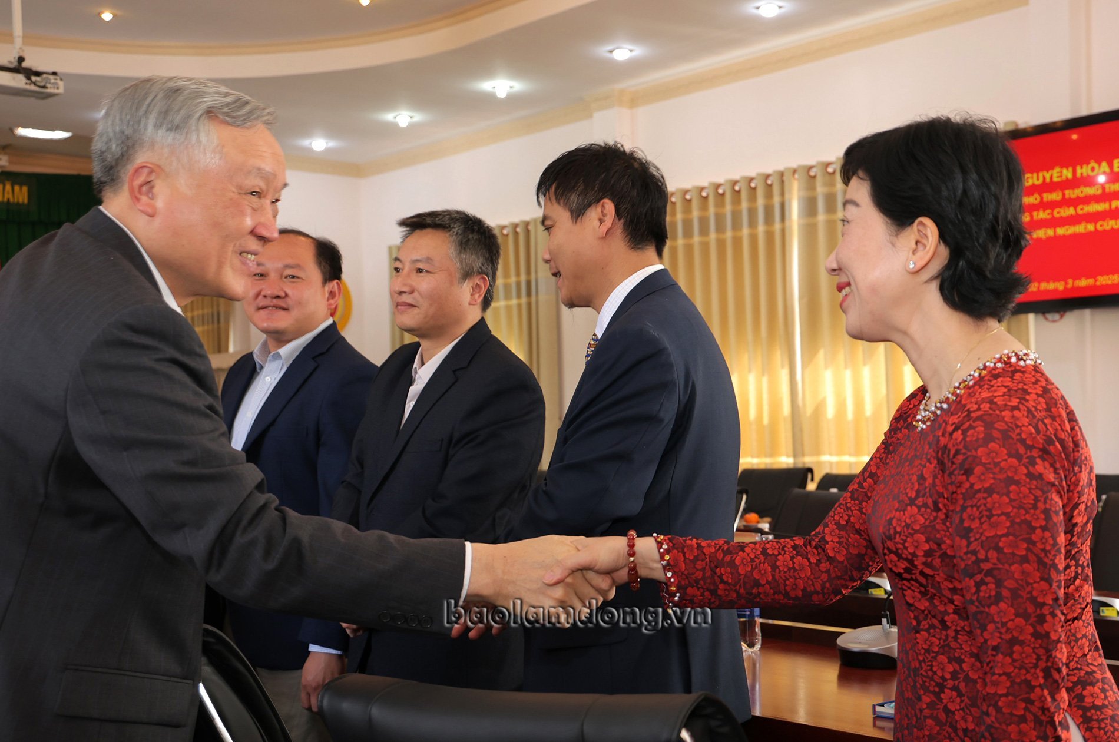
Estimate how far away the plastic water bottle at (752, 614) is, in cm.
224.2
